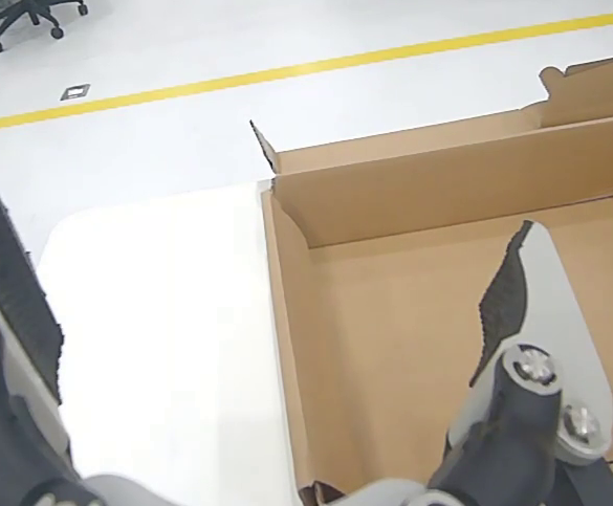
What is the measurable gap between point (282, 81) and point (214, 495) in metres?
1.915

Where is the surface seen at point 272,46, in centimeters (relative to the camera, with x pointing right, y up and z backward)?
(-14.9, 95.4, -223.6)

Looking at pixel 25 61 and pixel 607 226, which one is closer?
pixel 607 226

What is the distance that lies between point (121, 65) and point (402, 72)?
1.339 meters

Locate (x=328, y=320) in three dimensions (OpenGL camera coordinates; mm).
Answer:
(15, -47, -365)

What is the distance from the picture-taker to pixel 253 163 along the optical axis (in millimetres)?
1672

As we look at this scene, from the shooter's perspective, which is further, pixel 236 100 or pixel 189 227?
pixel 236 100

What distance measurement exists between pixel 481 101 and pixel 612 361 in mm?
1640

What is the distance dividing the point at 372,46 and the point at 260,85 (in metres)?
0.531

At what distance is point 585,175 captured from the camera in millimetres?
406

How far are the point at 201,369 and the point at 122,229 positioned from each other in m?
0.174

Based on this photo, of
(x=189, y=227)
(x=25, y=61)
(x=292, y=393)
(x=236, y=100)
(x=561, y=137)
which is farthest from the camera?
(x=25, y=61)

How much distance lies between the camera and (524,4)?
2240mm

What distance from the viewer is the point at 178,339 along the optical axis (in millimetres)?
377

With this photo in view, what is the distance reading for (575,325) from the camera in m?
0.104

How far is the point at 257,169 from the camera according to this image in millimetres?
1646

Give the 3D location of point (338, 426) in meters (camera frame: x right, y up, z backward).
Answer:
(0.017, -0.093, -0.282)

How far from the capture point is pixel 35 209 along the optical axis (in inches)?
64.04

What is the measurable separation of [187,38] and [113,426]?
244.5 centimetres

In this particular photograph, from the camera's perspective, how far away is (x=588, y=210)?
412 mm

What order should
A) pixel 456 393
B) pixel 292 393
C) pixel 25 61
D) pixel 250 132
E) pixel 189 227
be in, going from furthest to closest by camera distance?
pixel 25 61 → pixel 250 132 → pixel 189 227 → pixel 456 393 → pixel 292 393

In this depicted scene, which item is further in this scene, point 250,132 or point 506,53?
point 506,53

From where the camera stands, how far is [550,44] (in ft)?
6.513
